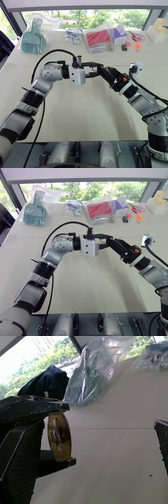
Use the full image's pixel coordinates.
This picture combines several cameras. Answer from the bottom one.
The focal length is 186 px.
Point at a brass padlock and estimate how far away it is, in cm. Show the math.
Location: (59, 437)
Opposite edges: (48, 438), (70, 435)
Span in pixels = sqrt((70 - 48)^2 + (438 - 435)^2) = 22 px
Actual span: about 1.4 cm
Depth = focal length * actual span / span in pixels = 186 * 1.4 / 22 = 11.8 cm
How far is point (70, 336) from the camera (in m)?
0.99
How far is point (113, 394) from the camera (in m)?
0.51
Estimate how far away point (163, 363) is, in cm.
44.6
